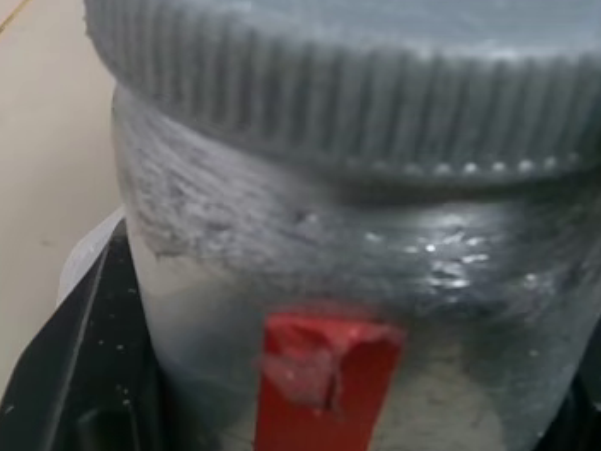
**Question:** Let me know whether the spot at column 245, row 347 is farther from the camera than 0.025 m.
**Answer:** yes

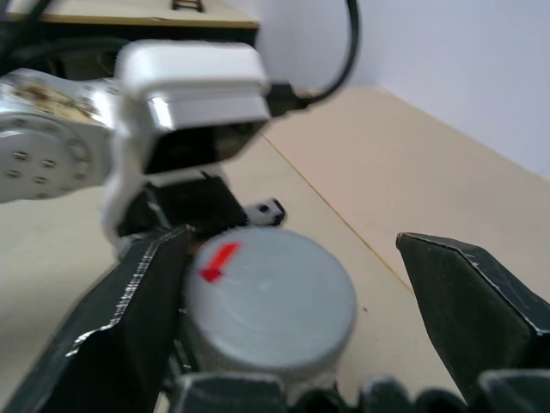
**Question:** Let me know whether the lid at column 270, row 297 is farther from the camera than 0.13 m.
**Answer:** no

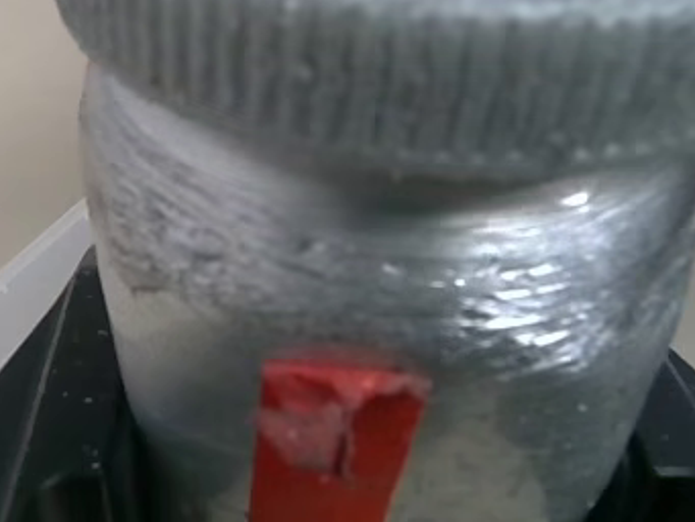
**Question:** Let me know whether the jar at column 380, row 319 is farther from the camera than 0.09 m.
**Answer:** no

